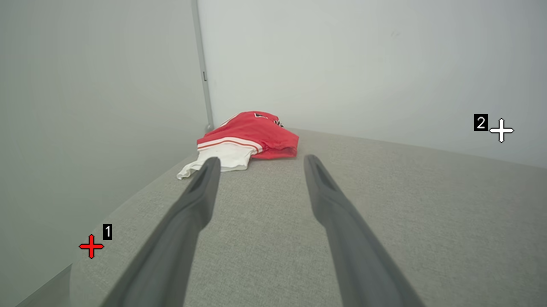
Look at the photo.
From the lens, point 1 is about 283 millimeters away.
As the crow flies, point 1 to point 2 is 960 millimeters.
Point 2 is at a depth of 558 millimeters.
